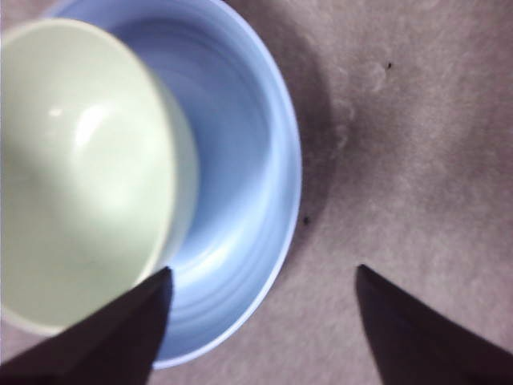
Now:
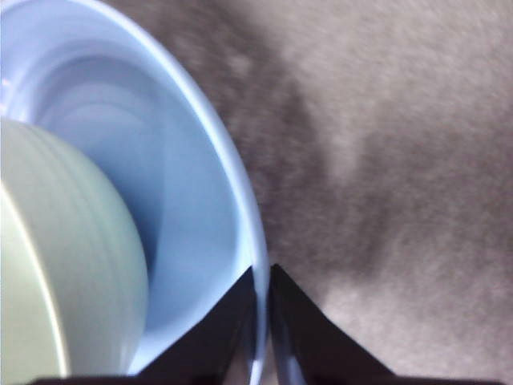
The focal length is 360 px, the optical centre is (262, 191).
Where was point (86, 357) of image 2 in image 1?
out of view
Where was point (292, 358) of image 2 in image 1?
on the gripper
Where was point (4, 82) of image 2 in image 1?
out of view
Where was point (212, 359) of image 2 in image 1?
on the gripper
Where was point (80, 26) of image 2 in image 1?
out of view
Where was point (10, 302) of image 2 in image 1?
out of view
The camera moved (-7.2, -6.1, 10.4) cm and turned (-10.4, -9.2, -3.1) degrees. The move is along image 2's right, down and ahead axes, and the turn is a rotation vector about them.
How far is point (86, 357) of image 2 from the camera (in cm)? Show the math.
Same point in image 1: out of view, so can't triangulate
Depth by eye ≈ 10.5 cm
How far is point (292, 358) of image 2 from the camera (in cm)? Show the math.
Same point in image 1: it moves with the camera, so can't triangulate
Depth by eye ≈ 8.2 cm
